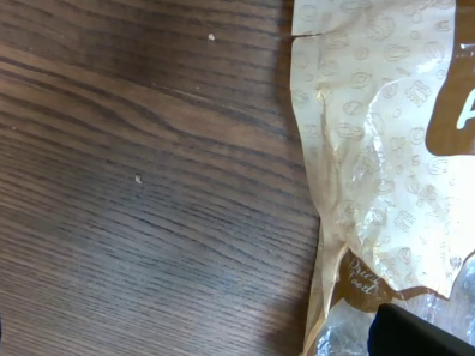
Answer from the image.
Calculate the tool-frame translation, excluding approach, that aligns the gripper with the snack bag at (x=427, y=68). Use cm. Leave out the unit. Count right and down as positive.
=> (+7, -5)
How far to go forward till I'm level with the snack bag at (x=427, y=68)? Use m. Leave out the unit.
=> 0.04
